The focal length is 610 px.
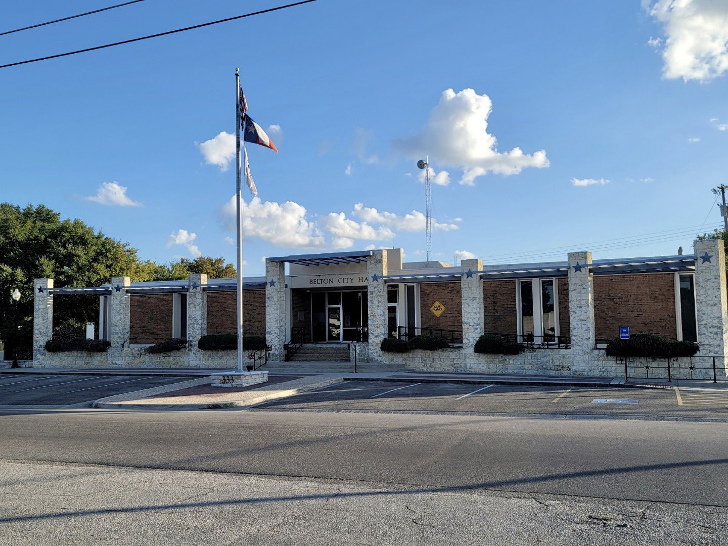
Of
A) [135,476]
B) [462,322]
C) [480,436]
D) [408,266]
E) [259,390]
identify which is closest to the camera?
[135,476]

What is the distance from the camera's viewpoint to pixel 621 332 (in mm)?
22478

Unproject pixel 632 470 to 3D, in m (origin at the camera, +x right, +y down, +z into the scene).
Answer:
(3.36, 2.48, 7.86)

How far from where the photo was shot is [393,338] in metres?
26.6

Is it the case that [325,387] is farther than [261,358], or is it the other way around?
[261,358]

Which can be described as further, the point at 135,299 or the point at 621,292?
the point at 135,299

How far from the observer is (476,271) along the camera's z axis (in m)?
24.9

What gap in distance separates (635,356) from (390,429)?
14.2m

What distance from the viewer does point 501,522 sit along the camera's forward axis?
5870mm

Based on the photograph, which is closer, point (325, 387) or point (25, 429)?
point (25, 429)

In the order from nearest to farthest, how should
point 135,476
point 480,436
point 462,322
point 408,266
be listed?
point 135,476
point 480,436
point 462,322
point 408,266

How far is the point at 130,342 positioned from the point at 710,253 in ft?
90.7

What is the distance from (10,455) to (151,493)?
417 centimetres

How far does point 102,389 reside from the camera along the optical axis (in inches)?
823

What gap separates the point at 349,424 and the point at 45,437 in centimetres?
579

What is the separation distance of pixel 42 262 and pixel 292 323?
16.7 metres

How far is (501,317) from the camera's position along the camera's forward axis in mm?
28027

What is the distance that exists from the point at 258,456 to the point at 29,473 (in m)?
3.15

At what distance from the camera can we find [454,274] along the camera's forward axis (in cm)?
2563

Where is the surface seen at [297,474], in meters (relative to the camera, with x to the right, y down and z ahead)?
(-0.87, 2.62, 7.92)

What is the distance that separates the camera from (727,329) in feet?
70.9

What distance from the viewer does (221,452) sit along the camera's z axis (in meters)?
9.46

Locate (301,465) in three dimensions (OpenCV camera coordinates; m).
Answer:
(-0.87, 2.66, 8.39)
